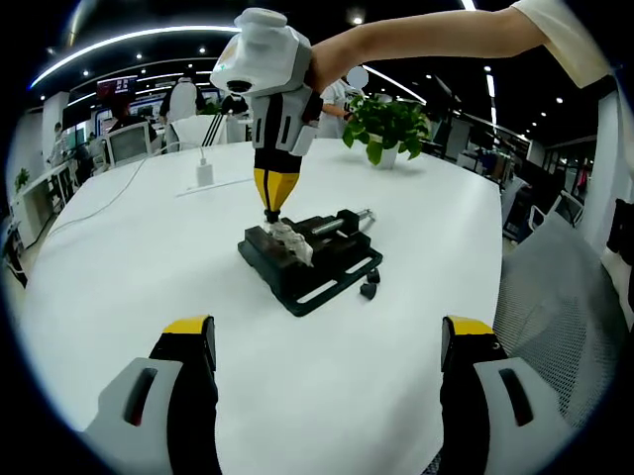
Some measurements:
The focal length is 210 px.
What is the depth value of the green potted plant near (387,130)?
The depth of the green potted plant near (387,130) is 650 millimeters.
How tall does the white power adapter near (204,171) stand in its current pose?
In this pose, the height of the white power adapter near (204,171) is 54 millimeters.
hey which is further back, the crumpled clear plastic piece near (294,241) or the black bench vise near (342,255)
Of the crumpled clear plastic piece near (294,241) and the black bench vise near (342,255), the one sitting further away is the black bench vise.
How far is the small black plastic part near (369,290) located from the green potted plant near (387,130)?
The segment joining the small black plastic part near (369,290) and the green potted plant near (387,130) has a length of 628 millimeters.
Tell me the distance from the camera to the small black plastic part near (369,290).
Along the camera's viewing axis, the small black plastic part near (369,290) is 212 millimeters out.
